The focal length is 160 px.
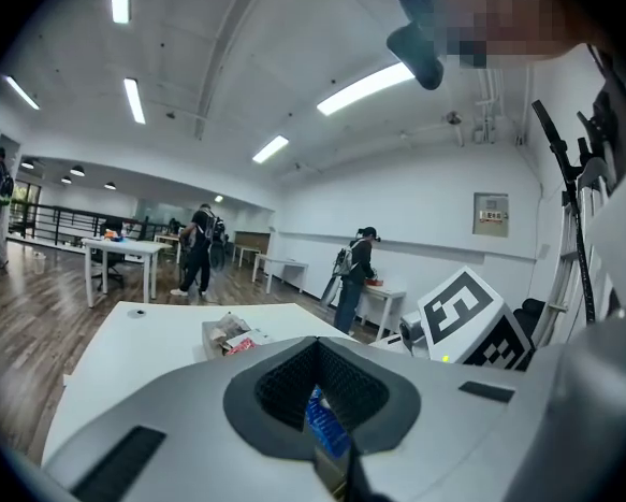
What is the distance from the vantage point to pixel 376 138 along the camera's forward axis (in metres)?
2.23

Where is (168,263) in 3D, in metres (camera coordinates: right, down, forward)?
(-3.669, 0.295, 3.318)

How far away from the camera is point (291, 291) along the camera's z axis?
373.7 centimetres

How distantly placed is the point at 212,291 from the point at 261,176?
11.163ft

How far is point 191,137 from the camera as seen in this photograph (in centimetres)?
299.1

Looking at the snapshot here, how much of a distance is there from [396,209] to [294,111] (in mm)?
2361

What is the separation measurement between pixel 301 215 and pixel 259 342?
3952mm

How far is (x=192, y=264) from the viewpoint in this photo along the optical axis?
210.9 cm

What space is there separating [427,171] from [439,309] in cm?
274.4

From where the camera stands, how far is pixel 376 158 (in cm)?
265.0

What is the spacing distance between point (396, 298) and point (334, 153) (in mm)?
2873

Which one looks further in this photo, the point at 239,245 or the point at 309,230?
the point at 239,245

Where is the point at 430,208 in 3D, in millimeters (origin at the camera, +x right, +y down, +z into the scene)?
(1628, -613, 1947)

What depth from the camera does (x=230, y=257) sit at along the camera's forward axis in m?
5.89

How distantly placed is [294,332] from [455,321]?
0.55 metres

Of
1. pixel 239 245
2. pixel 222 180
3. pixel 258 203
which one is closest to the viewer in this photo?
pixel 222 180

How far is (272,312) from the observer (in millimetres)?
684

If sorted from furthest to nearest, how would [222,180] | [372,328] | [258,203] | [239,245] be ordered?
[239,245]
[258,203]
[222,180]
[372,328]

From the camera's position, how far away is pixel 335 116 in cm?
224.1

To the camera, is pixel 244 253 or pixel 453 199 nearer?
pixel 453 199

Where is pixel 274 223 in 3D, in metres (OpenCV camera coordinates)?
(-1.173, -0.854, 4.843)

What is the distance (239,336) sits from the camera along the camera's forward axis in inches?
11.58

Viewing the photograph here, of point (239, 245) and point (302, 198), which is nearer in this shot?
point (302, 198)
